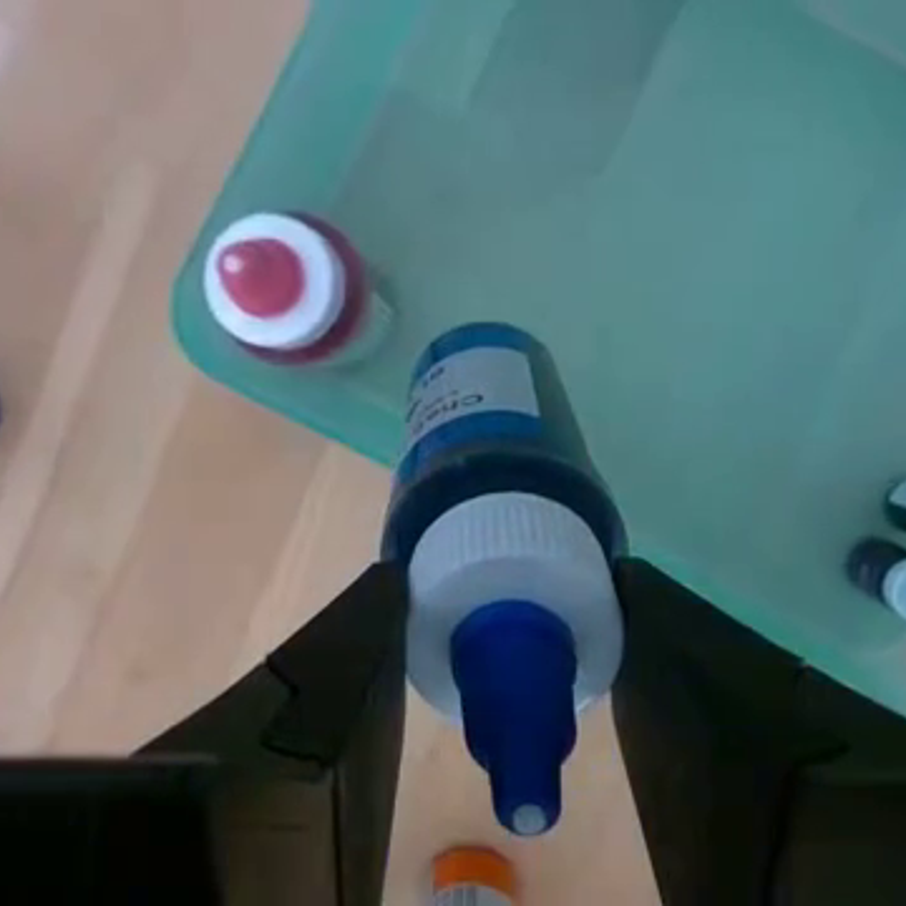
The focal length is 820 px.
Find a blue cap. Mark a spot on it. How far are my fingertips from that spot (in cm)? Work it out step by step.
Where the fingertips would meet: pixel (513, 605), depth ≈ 11.0 cm
Blue cap: pixel (512, 637), depth ≈ 8.9 cm
Ahead = object depth - fingertip depth = 8.9 - 11.0 = -2.1 cm
Right of the fingertips ≈ -0.2 cm
Down from the fingertips ≈ 0.0 cm
Distance = √(ahead² + right² + down²) = √((-2.1)² + (-0.2)² + 0.0²) = 2.1 cm
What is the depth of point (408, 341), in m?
0.26
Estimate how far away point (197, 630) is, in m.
0.28
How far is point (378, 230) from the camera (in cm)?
25.8
